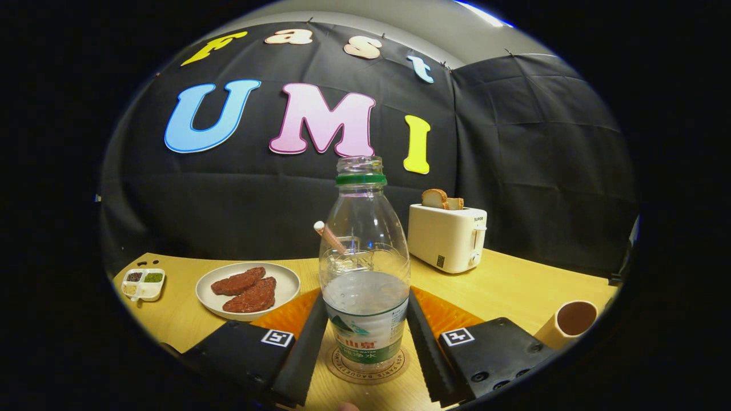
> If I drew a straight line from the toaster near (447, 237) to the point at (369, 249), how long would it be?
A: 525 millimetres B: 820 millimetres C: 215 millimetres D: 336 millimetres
D
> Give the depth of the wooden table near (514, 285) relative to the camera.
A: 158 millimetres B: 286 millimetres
B
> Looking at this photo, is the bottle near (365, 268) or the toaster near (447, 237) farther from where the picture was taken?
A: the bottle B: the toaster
B
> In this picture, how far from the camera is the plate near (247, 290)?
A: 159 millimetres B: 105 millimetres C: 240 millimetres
C
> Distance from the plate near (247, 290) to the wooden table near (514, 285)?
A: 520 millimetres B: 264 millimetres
A
